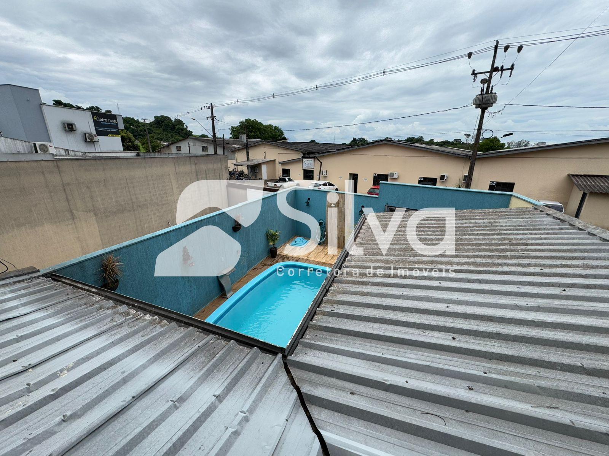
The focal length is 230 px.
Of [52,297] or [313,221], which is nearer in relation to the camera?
[52,297]

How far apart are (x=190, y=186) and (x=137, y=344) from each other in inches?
400

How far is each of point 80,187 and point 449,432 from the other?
9.21m

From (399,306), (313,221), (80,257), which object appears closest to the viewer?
(399,306)

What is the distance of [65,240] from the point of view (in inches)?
246

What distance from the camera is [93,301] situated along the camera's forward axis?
239 centimetres

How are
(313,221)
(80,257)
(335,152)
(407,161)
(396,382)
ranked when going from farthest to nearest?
(335,152), (407,161), (313,221), (80,257), (396,382)

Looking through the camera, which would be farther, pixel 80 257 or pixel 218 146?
pixel 218 146

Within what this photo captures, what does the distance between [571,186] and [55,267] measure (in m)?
17.0

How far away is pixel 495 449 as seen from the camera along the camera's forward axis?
113cm

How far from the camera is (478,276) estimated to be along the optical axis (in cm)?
253

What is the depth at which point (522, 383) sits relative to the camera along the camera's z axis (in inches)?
55.3

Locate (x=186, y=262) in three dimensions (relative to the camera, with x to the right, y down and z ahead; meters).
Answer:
(-2.85, 0.83, 5.58)

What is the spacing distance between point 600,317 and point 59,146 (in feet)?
76.2

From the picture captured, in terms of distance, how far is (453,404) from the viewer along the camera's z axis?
1339 millimetres

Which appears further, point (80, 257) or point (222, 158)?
point (222, 158)

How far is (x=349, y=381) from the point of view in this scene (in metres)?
1.53

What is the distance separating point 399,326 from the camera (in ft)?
6.44

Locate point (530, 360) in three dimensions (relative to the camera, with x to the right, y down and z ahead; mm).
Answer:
(1513, 890, 1551)

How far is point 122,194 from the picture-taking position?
25.4ft

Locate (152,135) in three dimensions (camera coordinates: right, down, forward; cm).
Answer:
(-2756, -1683, 4178)

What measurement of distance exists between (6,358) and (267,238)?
294 inches

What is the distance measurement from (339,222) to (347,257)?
6.69 metres
